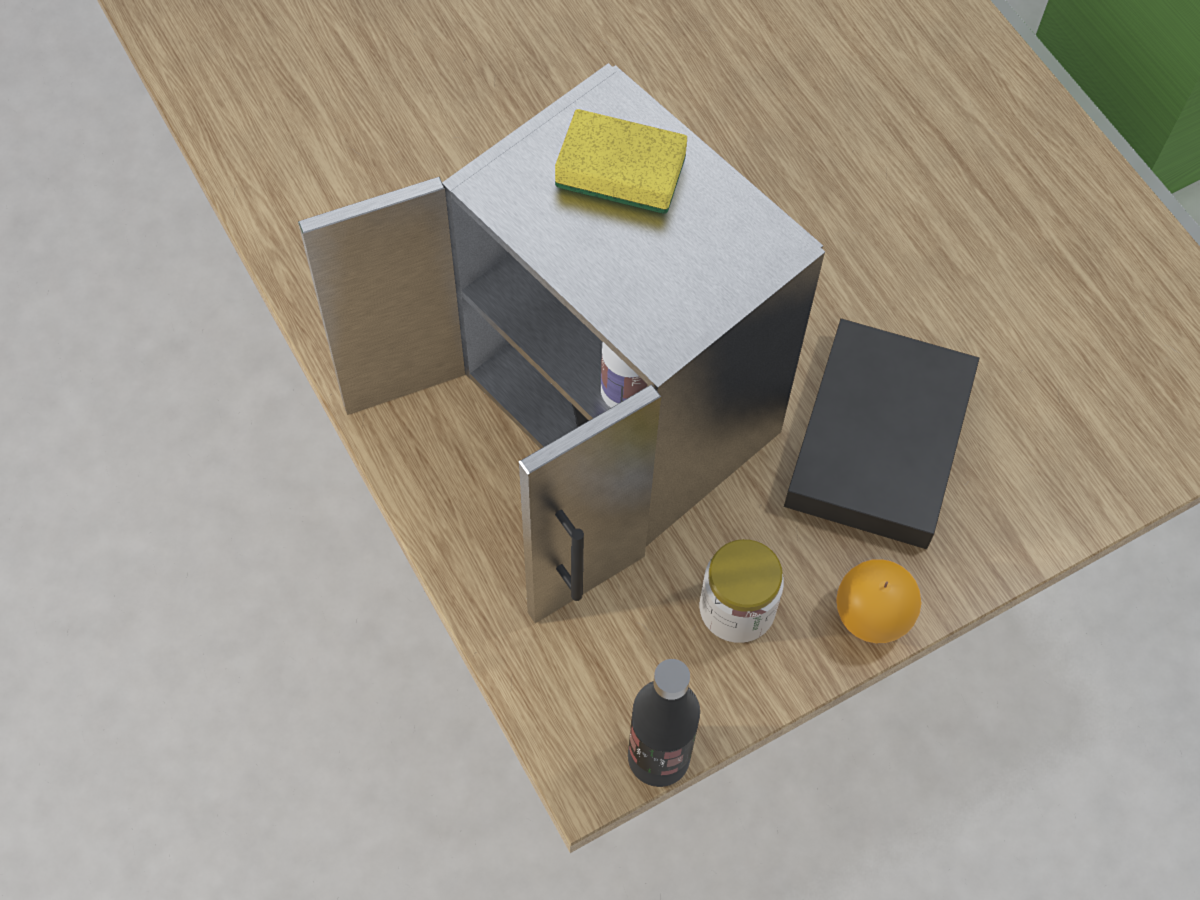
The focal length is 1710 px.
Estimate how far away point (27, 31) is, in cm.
319.4
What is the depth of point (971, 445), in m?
1.786
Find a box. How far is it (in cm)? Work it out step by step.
Position in the image: (883, 434)
Edges: (812, 411), (954, 453)
Span in pixels = sqrt((954 - 812)^2 + (453 - 411)^2) = 148 px
Physical span: about 15.0 cm
Depth = focal length * physical span / span in pixels = 1710 * 15.0 / 148 = 173.3 cm
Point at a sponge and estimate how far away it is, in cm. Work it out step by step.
Position in the image: (620, 161)
Edges: (562, 146), (679, 175)
Span in pixels = sqrt((679 - 562)^2 + (175 - 146)^2) = 121 px
Physical span: about 10.5 cm
Depth = focal length * physical span / span in pixels = 1710 * 10.5 / 121 = 148.4 cm
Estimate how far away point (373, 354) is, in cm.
170.3
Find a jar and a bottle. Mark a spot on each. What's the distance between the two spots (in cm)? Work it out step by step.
Jar: at (741, 591), depth: about 160.6 cm
Bottle: at (663, 726), depth: about 147.7 cm
Difference in the image plane: about 13.2 cm
Depth difference = 160.6 - 147.7 = 12.9 cm
Straight-line distance = sqrt(difference in the image plane^2 + depth difference^2) = sqrt(13.2^2 + 12.9^2) = 18.5 cm
